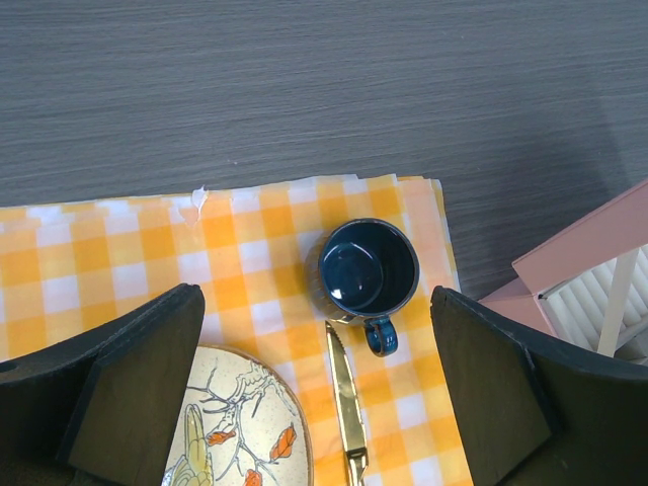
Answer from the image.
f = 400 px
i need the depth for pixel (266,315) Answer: 32.6cm
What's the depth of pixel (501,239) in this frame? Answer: 38.7cm
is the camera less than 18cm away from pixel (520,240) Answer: No
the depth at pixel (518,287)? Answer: 33.6cm
